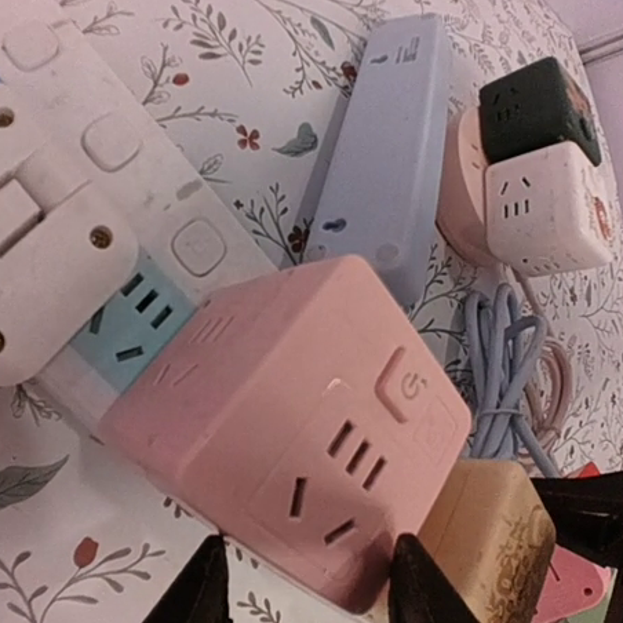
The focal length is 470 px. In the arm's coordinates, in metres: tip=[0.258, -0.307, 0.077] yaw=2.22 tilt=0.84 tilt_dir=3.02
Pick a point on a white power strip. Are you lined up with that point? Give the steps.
White power strip: at (11, 39)
Going straight down, the gripper lands at: (310, 559)
Gap right in the picture ≈ -0.075 m
Gap up in the picture ≈ 0.135 m
Picture right, in the arm's axes = (cos(yaw), sin(yaw)) = (cos(2.22), sin(2.22)) = (-0.605, 0.797)
Picture up, in the arm's axes = (-sin(yaw), cos(yaw)) = (-0.797, -0.605)
Move = gap right × picture right + gap up × picture up = -0.075 × (-0.605, 0.797) + 0.135 × (-0.797, -0.605) = (-0.062, -0.141) m
New position = tip + move = (0.258, -0.307) + (-0.062, -0.141) = (0.196, -0.448) m
Length of the move = √((-0.062)² + (-0.141)²) = 0.154 m
Lined up (within 0.02 m)? 0.154 ≥ 0.02, so no
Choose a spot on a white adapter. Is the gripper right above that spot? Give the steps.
White adapter: at (550, 225)
Going straight down, the gripper lands at: (310, 559)
Gap right in the picture ≈ 0.155 m
Gap up in the picture ≈ 0.112 m
Picture right, in the arm's axes = (cos(yaw), sin(yaw)) = (cos(2.22), sin(2.22)) = (-0.605, 0.797)
Picture up, in the arm's axes = (-sin(yaw), cos(yaw)) = (-0.797, -0.605)
Move = gap right × picture right + gap up × picture up = 0.155 × (-0.605, 0.797) + 0.112 × (-0.797, -0.605) = (-0.183, 0.056) m
New position = tip + move = (0.258, -0.307) + (-0.183, 0.056) = (0.075, -0.251) m
Length of the move = √((-0.183)² + 0.056²) = 0.191 m
Lined up (within 0.02 m)? 0.191 ≥ 0.02, so no
